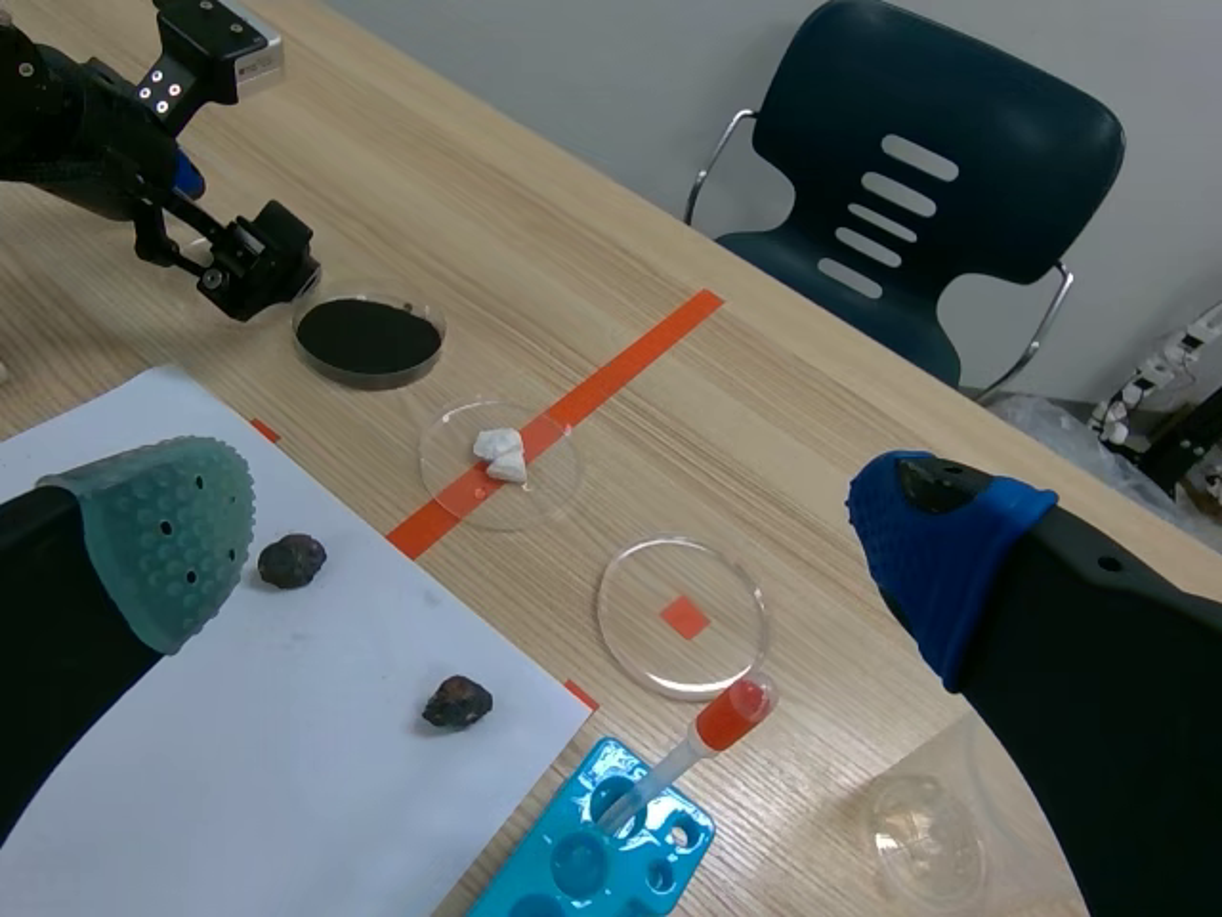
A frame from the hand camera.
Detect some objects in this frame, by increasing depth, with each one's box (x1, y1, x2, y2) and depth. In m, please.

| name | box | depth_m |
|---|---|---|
| plastic dropper | [598, 672, 779, 835] | 0.190 |
| blue test tube rack | [470, 737, 714, 917] | 0.229 |
| clear plastic beaker | [865, 713, 1077, 917] | 0.286 |
| white paper sheet | [0, 369, 588, 917] | 0.296 |
| dark brown rock | [422, 674, 493, 728] | 0.308 |
| dark brown rock | [258, 533, 327, 588] | 0.334 |
| clear petri dish | [596, 535, 769, 701] | 0.382 |
| white chalk piece | [487, 451, 527, 485] | 0.402 |
| clear petri dish | [420, 397, 582, 531] | 0.405 |
| white chalk piece | [474, 428, 523, 462] | 0.407 |
| petri dish with black powder | [294, 281, 445, 390] | 0.447 |
| dark green chair | [685, 0, 1125, 397] | 0.995 |

